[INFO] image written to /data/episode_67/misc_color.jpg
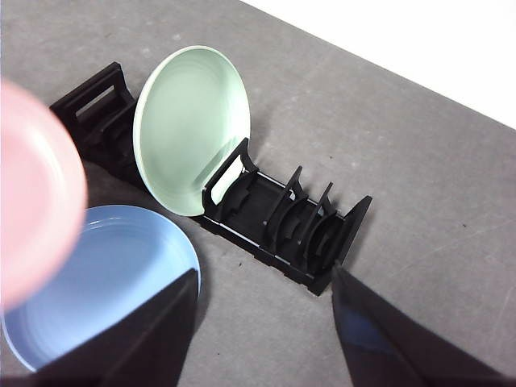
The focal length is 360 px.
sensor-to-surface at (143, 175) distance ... 0.37 m
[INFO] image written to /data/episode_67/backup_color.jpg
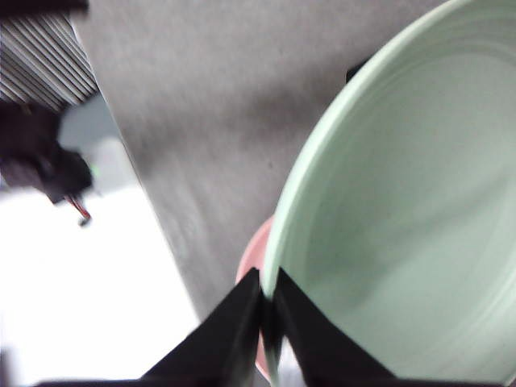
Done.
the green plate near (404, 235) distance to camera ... 0.17 m
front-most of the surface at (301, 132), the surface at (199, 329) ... the surface at (199, 329)
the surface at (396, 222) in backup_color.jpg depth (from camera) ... 0.16 m
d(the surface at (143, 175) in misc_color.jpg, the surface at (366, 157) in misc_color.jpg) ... 0.37 m
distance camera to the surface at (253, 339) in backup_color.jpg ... 0.10 m
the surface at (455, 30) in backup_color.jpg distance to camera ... 0.13 m
